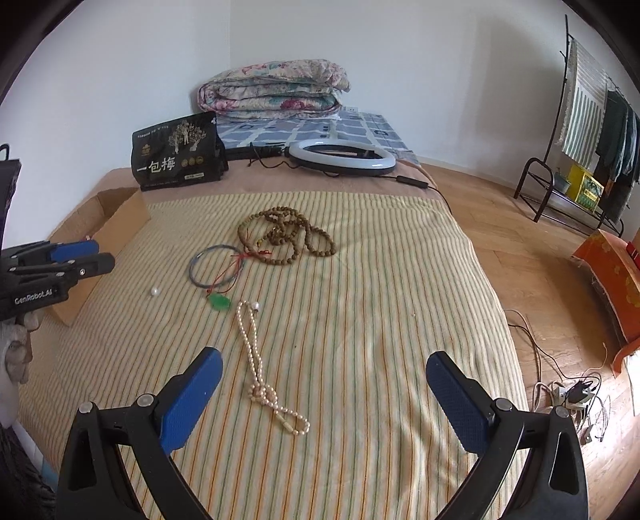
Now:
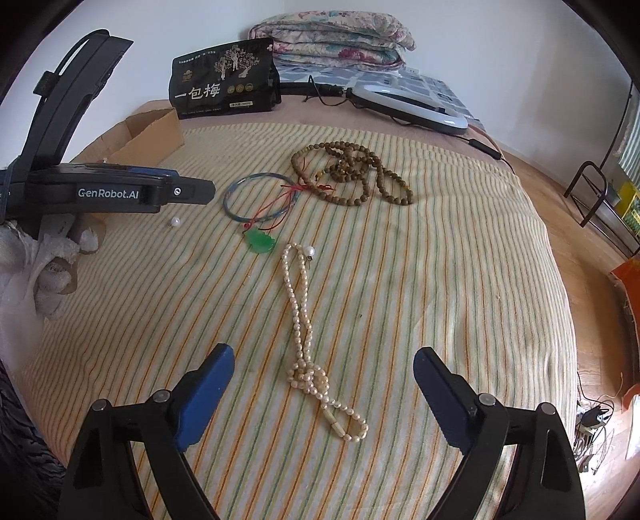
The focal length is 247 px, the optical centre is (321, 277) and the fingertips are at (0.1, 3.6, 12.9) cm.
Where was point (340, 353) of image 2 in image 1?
[283, 374]
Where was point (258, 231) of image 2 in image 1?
[217, 294]
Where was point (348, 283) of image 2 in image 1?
[285, 324]
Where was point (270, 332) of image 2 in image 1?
[233, 366]
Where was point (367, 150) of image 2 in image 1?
[297, 212]
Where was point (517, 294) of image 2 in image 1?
[434, 308]
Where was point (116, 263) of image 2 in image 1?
[112, 325]
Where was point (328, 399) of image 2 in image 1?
[277, 407]
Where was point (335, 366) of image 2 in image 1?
[280, 383]
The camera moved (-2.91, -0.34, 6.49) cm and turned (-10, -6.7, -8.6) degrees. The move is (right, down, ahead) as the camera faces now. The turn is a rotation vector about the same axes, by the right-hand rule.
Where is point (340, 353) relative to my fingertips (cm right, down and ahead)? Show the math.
Match in image 1: (283, 374)
Lens distortion: too large to triangulate
Depth by eye: about 14.4 cm
Right of the camera = (x - centre x) * depth / focal length = (340 - 321) * 14.4 / 247 = 1.1 cm
Down from the camera = (y - centre y) * depth / focal length = (353 - 277) * 14.4 / 247 = 4.4 cm
From the fingertips = (right, down, depth) - fingertips = (1.1, 4.4, 14.4) - (0.1, 3.6, 12.9) = (1.0, 0.8, 1.5) cm
Between the fingers? maybe
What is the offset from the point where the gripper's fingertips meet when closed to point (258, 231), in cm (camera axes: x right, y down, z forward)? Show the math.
Match in image 1: (217, 294)
Lens distortion: small
With the camera's turn undone = (217, 294) rotated by (10, 6.7, 8.6) degrees = (251, 238)
Parallax in x = 251 - 258 = -7 px, too small to triangulate
Depth by eye: about 19.5 cm
Right of the camera: about -5.2 cm
Down from the camera: about -3.8 cm
From the fingertips = (right, down, depth) - fingertips = (-5.2, -3.8, 19.5) - (0.1, 3.6, 12.9) = (-5.3, -7.4, 6.6) cm
Between the fingers? no
